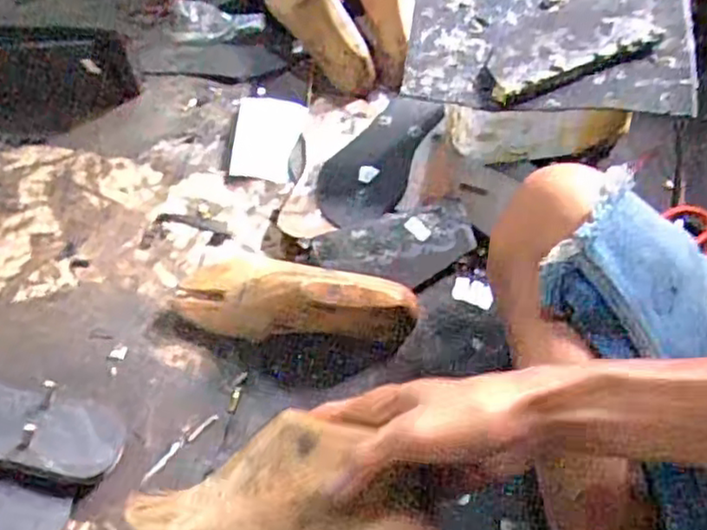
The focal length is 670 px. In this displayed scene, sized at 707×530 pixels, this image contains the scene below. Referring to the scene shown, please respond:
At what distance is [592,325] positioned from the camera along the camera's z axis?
1.575 feet

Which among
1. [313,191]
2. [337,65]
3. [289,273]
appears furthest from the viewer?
[337,65]

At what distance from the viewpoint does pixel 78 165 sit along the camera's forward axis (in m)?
0.767

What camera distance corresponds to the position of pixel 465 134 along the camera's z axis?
0.707m

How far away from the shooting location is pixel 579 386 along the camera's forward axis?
400 mm

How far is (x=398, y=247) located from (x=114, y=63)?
0.453m

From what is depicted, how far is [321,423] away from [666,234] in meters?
0.279

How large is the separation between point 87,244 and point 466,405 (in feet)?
1.583

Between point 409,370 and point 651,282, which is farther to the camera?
point 409,370

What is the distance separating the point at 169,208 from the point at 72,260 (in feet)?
0.377

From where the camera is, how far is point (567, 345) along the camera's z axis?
1.590 ft

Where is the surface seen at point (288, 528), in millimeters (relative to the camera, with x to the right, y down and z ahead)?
(-40, 158, 414)

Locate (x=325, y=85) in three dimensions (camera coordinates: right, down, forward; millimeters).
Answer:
(-35, -225, 833)

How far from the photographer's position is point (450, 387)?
417 mm

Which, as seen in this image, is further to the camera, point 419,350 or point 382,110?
point 382,110

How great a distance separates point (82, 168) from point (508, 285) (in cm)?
51.6

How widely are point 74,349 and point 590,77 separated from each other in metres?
0.547

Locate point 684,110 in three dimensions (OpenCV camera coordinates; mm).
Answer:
(290, -136, 598)

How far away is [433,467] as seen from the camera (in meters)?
0.402

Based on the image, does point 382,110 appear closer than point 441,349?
No

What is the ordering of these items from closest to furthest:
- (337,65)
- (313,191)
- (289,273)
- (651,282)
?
1. (651,282)
2. (289,273)
3. (313,191)
4. (337,65)

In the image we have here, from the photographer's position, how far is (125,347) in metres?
0.647

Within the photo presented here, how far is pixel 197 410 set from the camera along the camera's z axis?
605 millimetres
